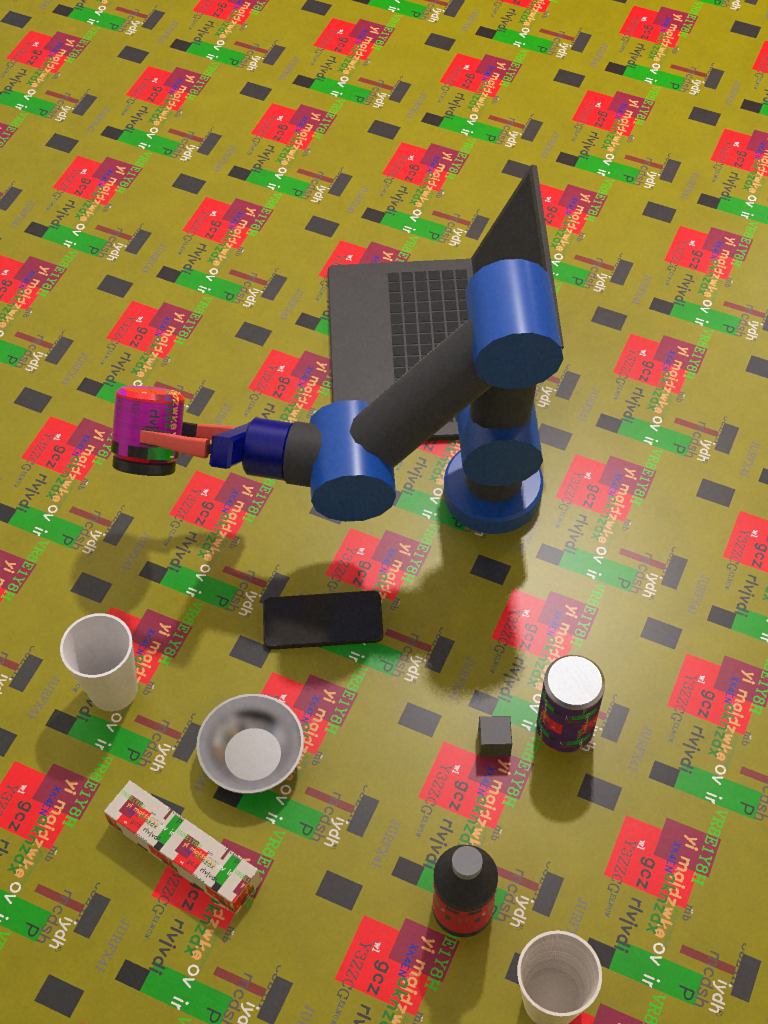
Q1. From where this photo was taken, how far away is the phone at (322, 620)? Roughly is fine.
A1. 6 feet.

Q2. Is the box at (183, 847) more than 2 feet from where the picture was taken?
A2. Yes.

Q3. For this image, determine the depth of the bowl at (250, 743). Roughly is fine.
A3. 5 feet.

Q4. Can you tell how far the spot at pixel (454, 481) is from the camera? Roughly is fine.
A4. 6 feet.

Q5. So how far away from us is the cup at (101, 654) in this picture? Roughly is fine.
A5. 5 feet.

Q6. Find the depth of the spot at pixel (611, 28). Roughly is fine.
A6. 8 feet.

